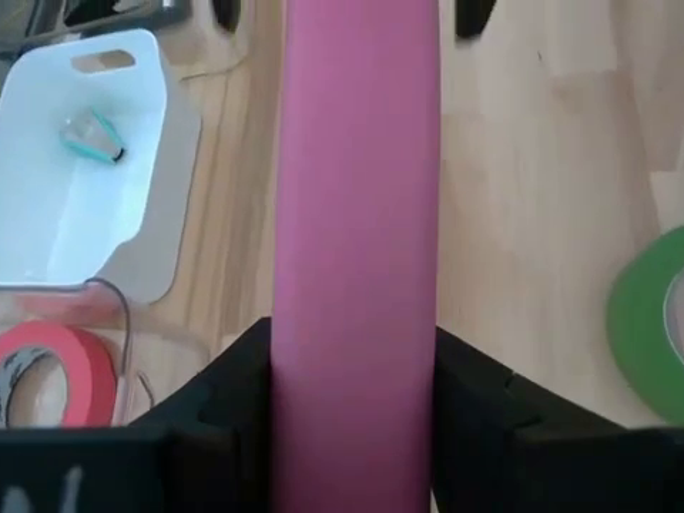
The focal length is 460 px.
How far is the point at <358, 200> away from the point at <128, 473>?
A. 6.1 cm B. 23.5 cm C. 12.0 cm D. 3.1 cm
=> A.
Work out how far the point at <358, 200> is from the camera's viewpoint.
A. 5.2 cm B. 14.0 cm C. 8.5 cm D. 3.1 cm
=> C.
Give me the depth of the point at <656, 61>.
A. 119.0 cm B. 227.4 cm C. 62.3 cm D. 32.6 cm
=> D.
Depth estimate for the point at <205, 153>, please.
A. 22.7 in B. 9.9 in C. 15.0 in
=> C.
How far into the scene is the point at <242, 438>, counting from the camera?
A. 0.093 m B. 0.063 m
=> B.
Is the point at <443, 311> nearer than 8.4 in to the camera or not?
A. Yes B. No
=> B.
